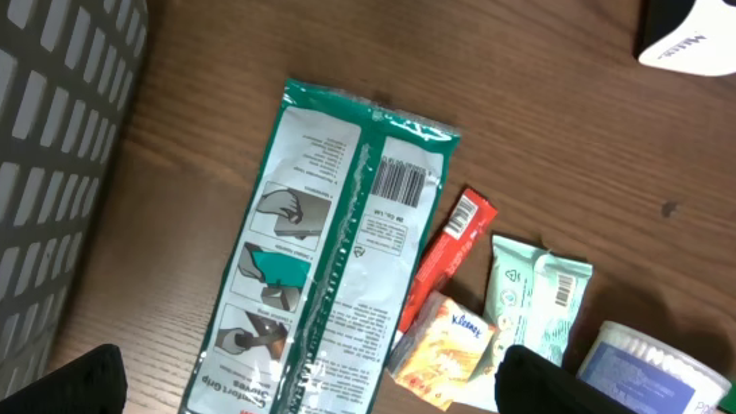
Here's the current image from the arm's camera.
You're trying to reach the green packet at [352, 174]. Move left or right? Right
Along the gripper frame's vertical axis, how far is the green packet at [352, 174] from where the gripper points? Down 4.6 cm
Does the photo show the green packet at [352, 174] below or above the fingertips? Above
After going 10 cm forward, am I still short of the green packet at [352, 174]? Yep
